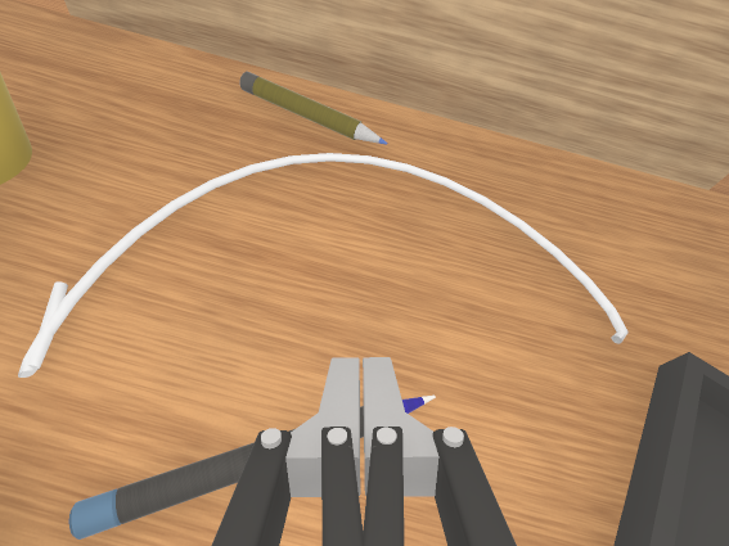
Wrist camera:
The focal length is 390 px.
When you look at this picture and think about how far things are from the camera, which would you say is nearer, the marker seen at 307,108 or the pen seen at 172,487? -> pen
Measure how far the pen seen at 172,487 and pixel 602,114 are from each other. Give it in m. -> 0.695
Report the point-to-point distance between pixel 508,73 and the marker seen at 307,108. Give it in m. -> 0.449
For this photo, is pixel 154,311 or pixel 727,86 closer to the camera? -> pixel 154,311
I need to know: is pixel 721,464 nearer the camera than pixel 602,114 is? Answer yes or no. -> yes
From where this photo was taken, how far away is pixel 471,145? Give it in m. -> 0.267
How far does the camera sit from pixel 508,73? Give it in m. -> 0.575
Less than 0.1 meters between the lens and pixel 625,249? Answer yes or no. -> no
